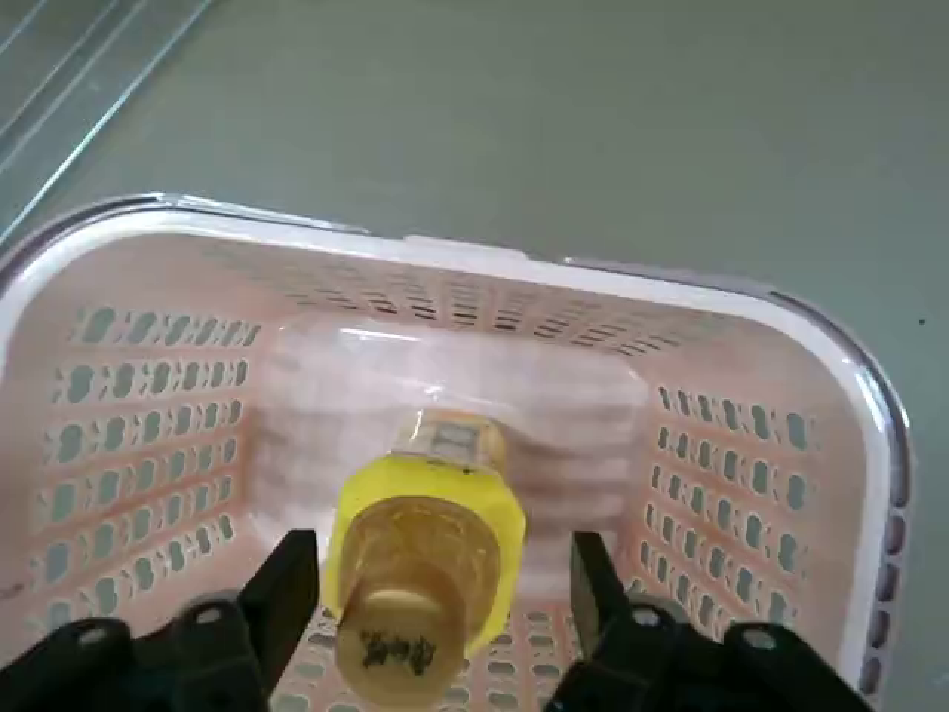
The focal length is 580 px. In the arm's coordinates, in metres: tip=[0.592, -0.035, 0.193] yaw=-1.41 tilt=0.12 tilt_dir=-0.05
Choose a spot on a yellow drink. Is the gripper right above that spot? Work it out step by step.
Yellow drink: pixel (427, 556)
Where the gripper would land: (446, 550)
Offset right in the image ≈ -0.005 m
Offset up in the image ≈ 0.002 m
Image right, in the arm's axes = (cos(yaw), sin(yaw)) = (cos(-1.41), sin(-1.41)) = (0.160, -0.987)
Image up, in the arm's axes = (-sin(yaw), cos(yaw)) = (0.987, 0.160)
Move = offset right * image right + offset up * image up = -0.005 * (0.160, -0.987) + 0.002 * (0.987, 0.160) = (0.001, 0.005) m
Goal = tip + move = (0.592, -0.035) + (0.001, 0.005) = (0.593, -0.030) m
Length of the move = sqrt(0.001^2 + 0.005^2) = 0.005 m
Lined up (within 0.02 m)? 0.005 < 0.02, so yes
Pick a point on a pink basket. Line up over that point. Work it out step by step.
Pink basket: pixel (771, 318)
Where the gripper would land: (446, 550)
Offset right in the image ≈ 0.100 m
Offset up in the image ≈ 0.065 m
Image right, in the arm's axes = (cos(yaw), sin(yaw)) = (cos(-1.41), sin(-1.41)) = (0.160, -0.987)
Image up, in the arm's axes = (-sin(yaw), cos(yaw)) = (0.987, 0.160)
Move = offset right * image right + offset up * image up = 0.100 * (0.160, -0.987) + 0.065 * (0.987, 0.160) = (0.080, -0.088) m
Goal = tip + move = (0.592, -0.035) + (0.080, -0.088) = (0.672, -0.123) m
Length of the move = sqrt(0.080^2 + (-0.088)^2) = 0.119 m
Lined up before the move (within 0.02 m)? 0.119 >= 0.02, so no
